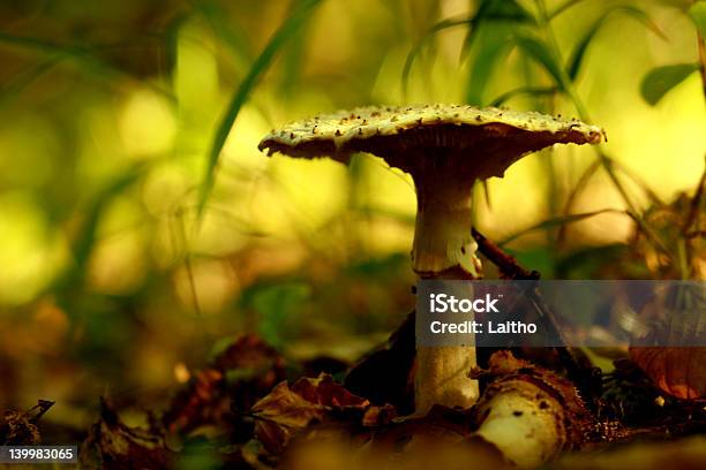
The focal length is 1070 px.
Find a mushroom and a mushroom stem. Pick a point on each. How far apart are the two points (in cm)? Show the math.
Mushroom: pixel (438, 192), depth ≈ 32.8 cm
Mushroom stem: pixel (444, 262), depth ≈ 32.8 cm
Difference in the image plane ≈ 2.1 cm
Depth difference = 32.8 - 32.8 = 0.0 cm
Straight-line distance = √(difference in the image plane² + depth difference²) = √(2.1² + 0.0²) = 2.1 cm
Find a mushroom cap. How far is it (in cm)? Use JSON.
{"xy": [432, 136], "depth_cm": 30.4}
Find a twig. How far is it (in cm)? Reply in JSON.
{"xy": [546, 318], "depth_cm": 33.4}
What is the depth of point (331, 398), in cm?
31.8
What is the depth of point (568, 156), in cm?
51.6
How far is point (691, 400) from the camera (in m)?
0.310
